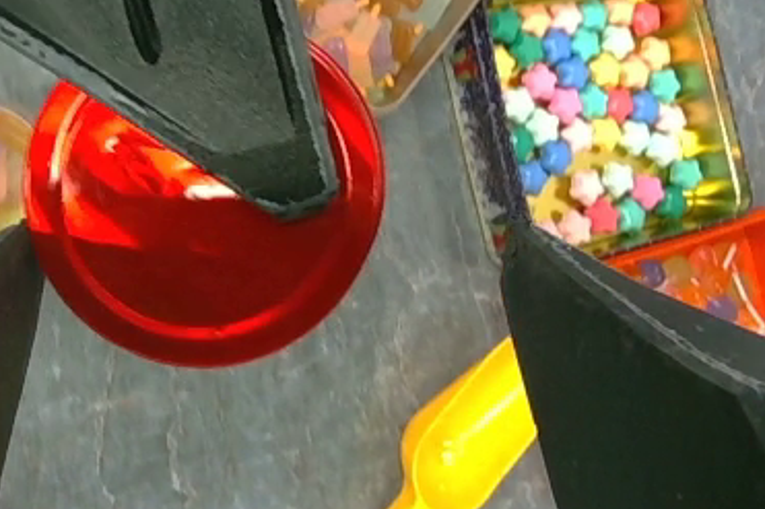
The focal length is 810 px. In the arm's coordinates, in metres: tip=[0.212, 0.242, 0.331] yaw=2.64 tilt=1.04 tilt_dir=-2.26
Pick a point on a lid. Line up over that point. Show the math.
Lid: at (182, 250)
Spot straight below the gripper: (272, 250)
Error right in the image ≈ -0.017 m
Error up in the image ≈ 0.000 m
Image right, in the arm's axes = (cos(yaw), sin(yaw)) = (cos(2.64), sin(2.64)) = (-0.877, 0.481)
Image up, in the arm's axes = (-sin(yaw), cos(yaw)) = (-0.481, -0.877)
Move = error right · image right + error up · image up = -0.017 · (-0.877, 0.481) + 0.000 · (-0.481, -0.877) = (0.015, -0.008) m
Goal = tip + move = (0.212, 0.242) + (0.015, -0.008) = (0.227, 0.234) m
Length of the move = √(0.015² + (-0.008)²) = 0.017 m
Already lined up (within 0.02 m)? 0.017 < 0.02, so yes
